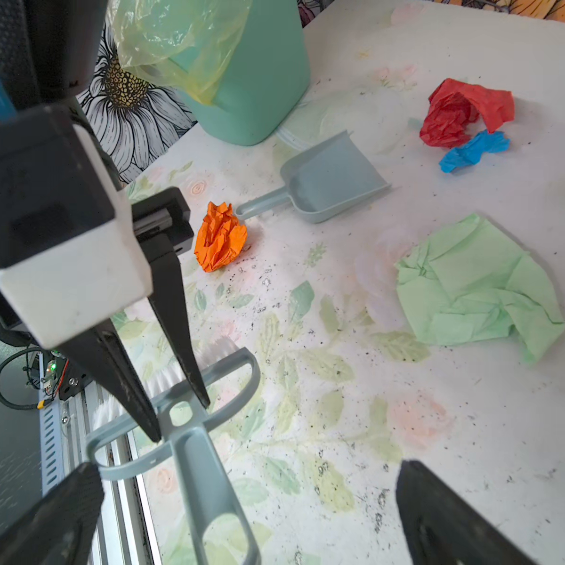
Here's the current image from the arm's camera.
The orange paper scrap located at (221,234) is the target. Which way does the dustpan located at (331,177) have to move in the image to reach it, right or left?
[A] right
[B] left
[B]
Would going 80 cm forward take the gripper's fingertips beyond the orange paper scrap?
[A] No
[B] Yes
[B]
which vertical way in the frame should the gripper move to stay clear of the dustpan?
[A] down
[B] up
[A]
